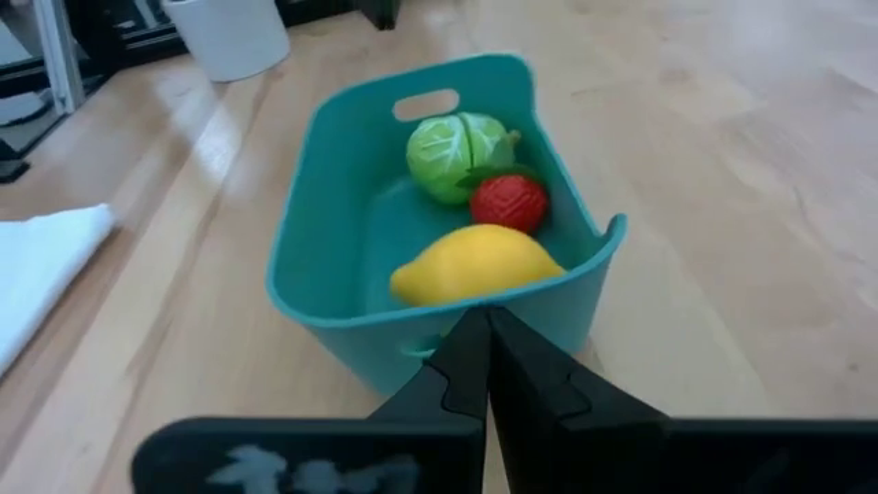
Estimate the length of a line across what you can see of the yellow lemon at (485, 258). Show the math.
True span: about 5.4 cm
Opposite edges: (391, 282), (538, 245)
Span in pixels = sqrt((538 - 391)^2 + (282 - 245)^2) = 152 px
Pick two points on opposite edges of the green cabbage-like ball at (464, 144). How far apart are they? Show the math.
True span: about 4.7 cm
Opposite edges: (418, 181), (496, 120)
Span in pixels = sqrt((496 - 418)^2 + (181 - 120)^2) = 99 px
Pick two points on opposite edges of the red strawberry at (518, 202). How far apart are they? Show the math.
True span: about 3.2 cm
Opposite edges: (473, 194), (546, 208)
Span in pixels = sqrt((546 - 473)^2 + (208 - 194)^2) = 74 px
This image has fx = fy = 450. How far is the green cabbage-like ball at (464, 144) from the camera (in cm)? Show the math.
Distance from the camera = focal length * true span / span in pixels = 450 * 4.7 / 99 = 21.4 cm
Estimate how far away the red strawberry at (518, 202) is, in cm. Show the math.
Distance from the camera = focal length * true span / span in pixels = 450 * 3.2 / 74 = 19.5 cm
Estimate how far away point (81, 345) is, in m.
0.218
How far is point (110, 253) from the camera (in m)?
0.269
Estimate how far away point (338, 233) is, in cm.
19.9
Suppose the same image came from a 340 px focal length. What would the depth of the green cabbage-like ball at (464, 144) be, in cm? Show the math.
Distance from the camera = focal length * true span / span in pixels = 340 * 4.7 / 99 = 16.1 cm
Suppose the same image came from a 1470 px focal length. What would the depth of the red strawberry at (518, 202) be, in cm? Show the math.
Distance from the camera = focal length * true span / span in pixels = 1470 * 3.2 / 74 = 63.6 cm
